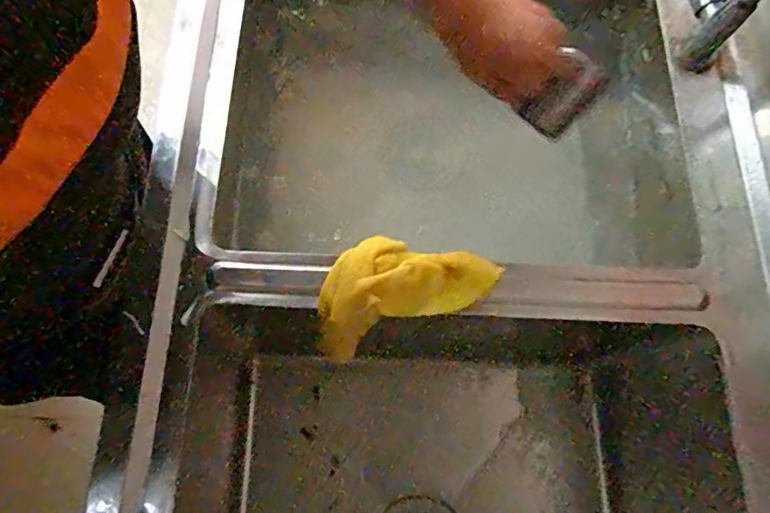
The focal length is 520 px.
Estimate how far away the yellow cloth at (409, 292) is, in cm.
47.8
